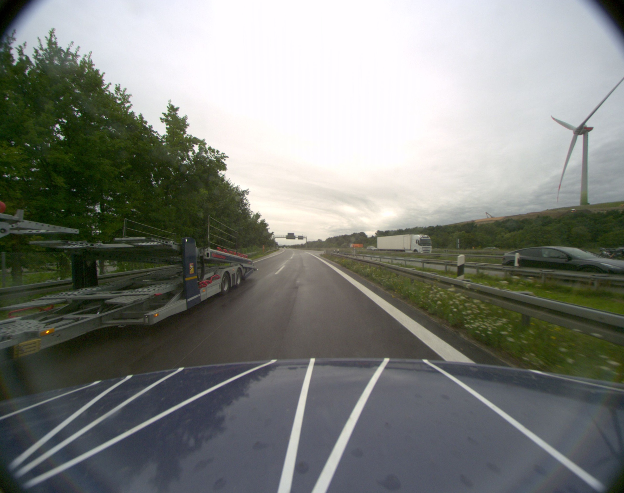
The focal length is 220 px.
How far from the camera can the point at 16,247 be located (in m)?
2.15

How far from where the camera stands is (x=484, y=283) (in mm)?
9905

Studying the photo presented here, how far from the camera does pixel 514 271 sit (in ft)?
30.7

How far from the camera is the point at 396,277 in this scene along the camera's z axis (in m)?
8.04

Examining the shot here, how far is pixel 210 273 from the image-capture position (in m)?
7.87

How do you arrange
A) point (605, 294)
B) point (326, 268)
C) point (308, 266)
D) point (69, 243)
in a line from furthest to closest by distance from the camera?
point (308, 266)
point (326, 268)
point (605, 294)
point (69, 243)

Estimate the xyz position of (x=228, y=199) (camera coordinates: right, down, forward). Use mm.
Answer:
(-10920, -6312, 28198)

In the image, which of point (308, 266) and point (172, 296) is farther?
point (308, 266)

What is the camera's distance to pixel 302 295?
24.6 ft

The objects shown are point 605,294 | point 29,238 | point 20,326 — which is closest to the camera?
point 29,238

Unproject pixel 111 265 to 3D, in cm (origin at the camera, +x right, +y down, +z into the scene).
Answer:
(-529, 44, 574)

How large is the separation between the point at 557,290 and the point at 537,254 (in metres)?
6.14

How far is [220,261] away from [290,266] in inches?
473

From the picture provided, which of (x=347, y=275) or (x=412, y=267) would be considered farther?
(x=412, y=267)

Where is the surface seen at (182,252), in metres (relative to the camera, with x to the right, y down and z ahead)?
(-3.00, 0.08, 5.03)

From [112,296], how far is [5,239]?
11.6ft

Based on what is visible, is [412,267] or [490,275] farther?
[412,267]

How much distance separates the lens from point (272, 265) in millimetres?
20218

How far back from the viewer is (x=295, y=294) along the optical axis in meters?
7.79

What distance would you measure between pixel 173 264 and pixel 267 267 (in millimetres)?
10630

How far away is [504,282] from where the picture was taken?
30.7 feet

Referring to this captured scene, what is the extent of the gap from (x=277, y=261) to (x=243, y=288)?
16.4m

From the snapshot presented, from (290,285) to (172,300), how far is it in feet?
15.6
